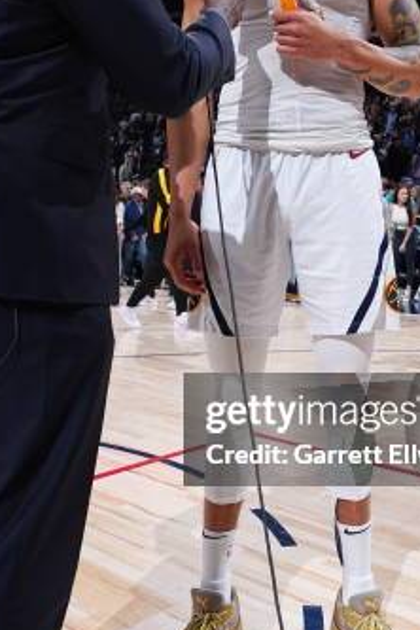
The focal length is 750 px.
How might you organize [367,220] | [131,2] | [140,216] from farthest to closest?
1. [140,216]
2. [367,220]
3. [131,2]

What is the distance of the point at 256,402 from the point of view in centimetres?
230

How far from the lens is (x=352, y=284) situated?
1785 mm

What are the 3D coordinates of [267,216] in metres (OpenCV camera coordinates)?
(0.14, -0.25, 1.85)

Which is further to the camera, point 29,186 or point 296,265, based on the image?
point 296,265

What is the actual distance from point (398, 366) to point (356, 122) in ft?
13.1

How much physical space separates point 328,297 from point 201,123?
23.0 inches

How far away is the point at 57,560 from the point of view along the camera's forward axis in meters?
1.23

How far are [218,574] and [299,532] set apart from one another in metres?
0.78

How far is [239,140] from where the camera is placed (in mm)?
1873

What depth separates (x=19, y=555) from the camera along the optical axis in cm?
118

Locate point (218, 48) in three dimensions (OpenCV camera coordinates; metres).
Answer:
(0.01, -0.48, 1.30)

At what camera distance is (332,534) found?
269cm

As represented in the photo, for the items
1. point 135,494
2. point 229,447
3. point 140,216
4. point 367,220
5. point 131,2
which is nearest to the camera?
point 131,2

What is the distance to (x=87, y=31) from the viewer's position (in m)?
1.11

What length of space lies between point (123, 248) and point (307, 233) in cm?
967

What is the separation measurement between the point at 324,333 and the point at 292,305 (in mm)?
7902

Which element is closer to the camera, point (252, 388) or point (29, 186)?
point (29, 186)

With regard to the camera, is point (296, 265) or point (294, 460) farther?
point (294, 460)

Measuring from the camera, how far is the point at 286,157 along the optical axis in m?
1.82

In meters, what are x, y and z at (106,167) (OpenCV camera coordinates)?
(-0.17, -0.25, 1.26)

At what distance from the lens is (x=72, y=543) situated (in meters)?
1.26

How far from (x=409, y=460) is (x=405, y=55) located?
2.24m
